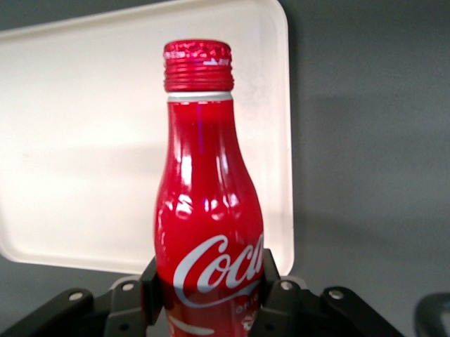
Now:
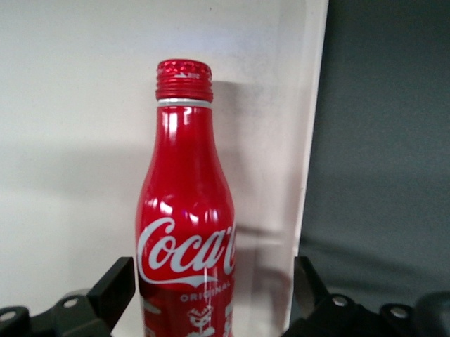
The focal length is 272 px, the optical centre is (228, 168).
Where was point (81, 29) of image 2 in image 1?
[135, 66]
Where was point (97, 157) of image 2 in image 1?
[156, 148]
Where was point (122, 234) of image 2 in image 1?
hidden
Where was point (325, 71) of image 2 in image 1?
[296, 69]
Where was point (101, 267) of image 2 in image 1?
hidden
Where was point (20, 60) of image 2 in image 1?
[101, 93]
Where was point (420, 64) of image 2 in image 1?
[359, 55]
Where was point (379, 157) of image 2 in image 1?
[340, 122]
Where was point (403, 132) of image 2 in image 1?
[354, 103]
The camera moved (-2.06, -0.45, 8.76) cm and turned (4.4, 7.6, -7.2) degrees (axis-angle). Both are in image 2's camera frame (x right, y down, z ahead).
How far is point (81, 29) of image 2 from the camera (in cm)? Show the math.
In image 1: (135, 66)
Lens distortion: small
Corrected for the turn = (135, 66) rotated by (-4.4, -7.6, 7.2) degrees = (109, 71)
Shift in y = 71 - 29 = 42 px
Pixels from centre = 71 - 168 = -97 px
Depth = (focal length × move down - pixels from centre × move ahead) / shift = (272 × (-0.45) - (-97) × 8.76) / 42 = (-122.4 - (-849.72)) / 42 = 727.32 / 42 = 17.3 cm
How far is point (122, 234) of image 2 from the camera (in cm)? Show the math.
In image 1: hidden, so can't triangulate
Estimated depth ≈ 18.2 cm
